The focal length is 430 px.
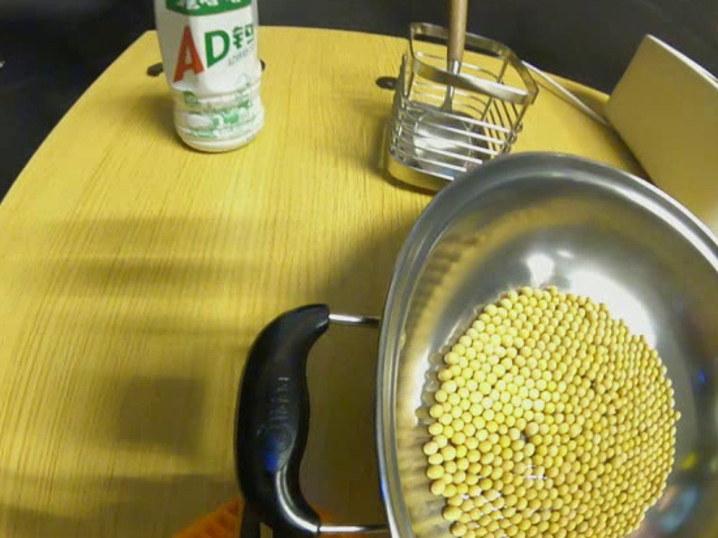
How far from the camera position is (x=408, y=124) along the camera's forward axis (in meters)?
0.249

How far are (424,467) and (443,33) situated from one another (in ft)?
1.026

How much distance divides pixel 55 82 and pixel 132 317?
53.9cm

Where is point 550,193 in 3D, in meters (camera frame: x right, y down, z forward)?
(0.105, -0.048, 0.208)

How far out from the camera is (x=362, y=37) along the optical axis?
0.454m

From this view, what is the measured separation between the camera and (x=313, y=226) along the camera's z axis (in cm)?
24.4

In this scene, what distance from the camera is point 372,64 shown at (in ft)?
1.313

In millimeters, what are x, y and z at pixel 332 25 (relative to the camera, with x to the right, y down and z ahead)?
(-15, -411, 526)

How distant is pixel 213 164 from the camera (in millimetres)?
261

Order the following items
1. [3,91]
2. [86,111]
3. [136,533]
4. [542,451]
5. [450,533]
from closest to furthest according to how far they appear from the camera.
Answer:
[136,533] < [450,533] < [542,451] < [86,111] < [3,91]

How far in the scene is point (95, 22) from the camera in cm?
39.5

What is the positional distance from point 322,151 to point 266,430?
233mm

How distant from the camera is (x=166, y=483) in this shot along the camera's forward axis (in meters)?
0.143

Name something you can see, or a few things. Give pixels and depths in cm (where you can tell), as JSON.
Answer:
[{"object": "wooden table", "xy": [110, 265], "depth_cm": 20.0}, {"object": "steel pot", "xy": [553, 408], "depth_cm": 19.4}, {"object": "white drink bottle", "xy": [209, 30], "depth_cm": 18.7}, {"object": "wire holder", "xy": [455, 102]}]

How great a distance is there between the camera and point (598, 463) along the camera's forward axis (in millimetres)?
179

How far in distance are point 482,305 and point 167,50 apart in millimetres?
241

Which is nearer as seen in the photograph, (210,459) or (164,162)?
(210,459)

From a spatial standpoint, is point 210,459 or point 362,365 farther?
point 362,365
